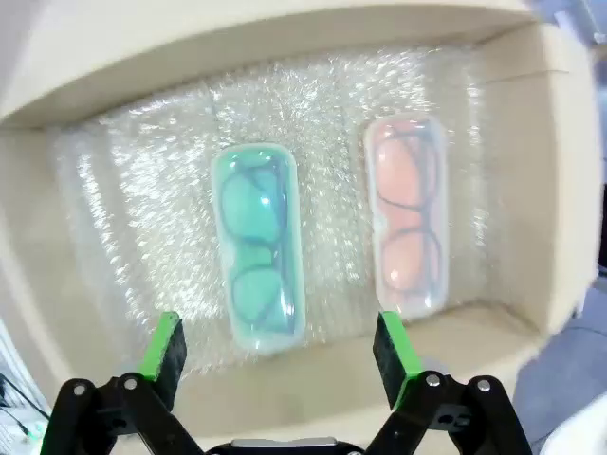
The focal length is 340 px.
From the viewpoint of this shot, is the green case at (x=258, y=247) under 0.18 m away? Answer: no
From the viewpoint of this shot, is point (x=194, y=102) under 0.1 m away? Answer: no
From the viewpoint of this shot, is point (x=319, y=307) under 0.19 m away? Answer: no
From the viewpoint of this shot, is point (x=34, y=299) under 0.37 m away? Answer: yes
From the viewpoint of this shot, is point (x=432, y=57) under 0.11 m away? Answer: no
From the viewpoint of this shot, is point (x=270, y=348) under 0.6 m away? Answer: yes
